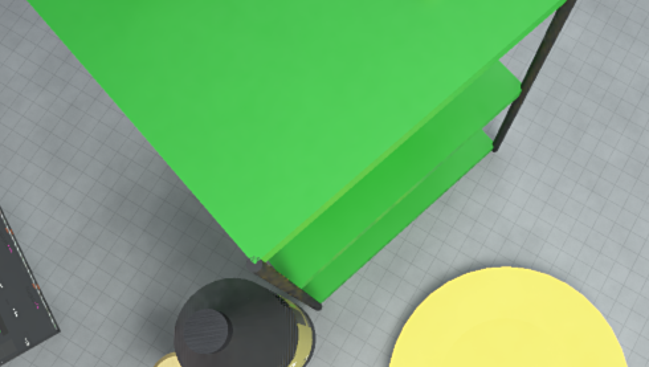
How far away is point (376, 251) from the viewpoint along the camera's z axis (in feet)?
2.648

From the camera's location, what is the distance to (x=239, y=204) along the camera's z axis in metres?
0.447

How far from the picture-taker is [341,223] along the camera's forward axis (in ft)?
2.061

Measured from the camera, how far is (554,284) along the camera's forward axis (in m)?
0.781

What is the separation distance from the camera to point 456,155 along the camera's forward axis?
0.824 metres

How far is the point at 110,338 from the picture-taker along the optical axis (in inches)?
32.62

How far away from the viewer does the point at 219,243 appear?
84.2 centimetres

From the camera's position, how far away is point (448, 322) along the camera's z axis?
0.789 metres

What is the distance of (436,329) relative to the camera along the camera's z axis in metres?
0.788
